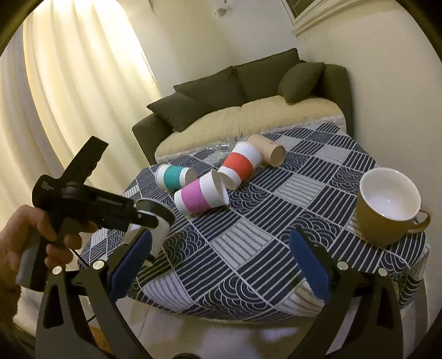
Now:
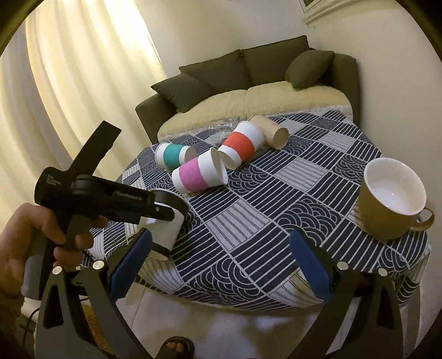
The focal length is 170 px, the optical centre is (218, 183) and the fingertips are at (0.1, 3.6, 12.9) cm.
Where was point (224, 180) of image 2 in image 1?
[225, 200]
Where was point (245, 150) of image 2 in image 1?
[244, 170]
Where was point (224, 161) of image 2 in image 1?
[224, 182]
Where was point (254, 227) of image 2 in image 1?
[258, 245]
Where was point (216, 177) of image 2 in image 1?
[217, 198]
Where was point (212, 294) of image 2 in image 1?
[221, 310]
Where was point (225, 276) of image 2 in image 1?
[233, 292]
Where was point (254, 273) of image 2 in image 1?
[260, 288]
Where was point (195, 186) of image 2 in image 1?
[197, 207]
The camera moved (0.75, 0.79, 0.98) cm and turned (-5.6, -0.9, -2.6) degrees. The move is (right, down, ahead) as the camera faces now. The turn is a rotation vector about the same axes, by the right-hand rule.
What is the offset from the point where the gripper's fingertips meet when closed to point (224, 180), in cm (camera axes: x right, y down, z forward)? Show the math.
In image 1: (225, 200)
Lens distortion: small
With the camera's turn undone = (225, 200) rotated by (5.6, 0.9, 2.6) degrees = (227, 184)
Disparity in y = 184 - 180 = 4 px, too small to triangulate
Depth: about 31.3 cm
Right of the camera = (x - centre x) * depth / focal length = (224 - 218) * 31.3 / 170 = 1.1 cm
Down from the camera = (y - centre y) * depth / focal length = (180 - 183) * 31.3 / 170 = -0.6 cm
Offset = (right, down, depth) - fingertips = (1.1, -0.6, 31.3) - (0.1, 3.6, 12.9) = (1.0, -4.2, 18.4) cm
Is that point where the fingertips would close? no
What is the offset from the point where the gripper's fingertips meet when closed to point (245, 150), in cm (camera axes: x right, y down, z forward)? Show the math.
In image 1: (244, 170)
Lens distortion: small
With the camera's turn undone = (244, 170) rotated by (5.6, 0.9, 2.6) degrees = (248, 154)
Disparity in y = 154 - 150 = 4 px, too small to triangulate
Depth: about 33.2 cm
Right of the camera = (x - centre x) * depth / focal length = (245 - 218) * 33.2 / 170 = 5.3 cm
Down from the camera = (y - centre y) * depth / focal length = (150 - 183) * 33.2 / 170 = -6.4 cm
Offset = (right, down, depth) - fingertips = (5.3, -6.4, 33.2) - (0.1, 3.6, 12.9) = (5.2, -10.0, 20.3) cm
Is that point where the fingertips would close? no
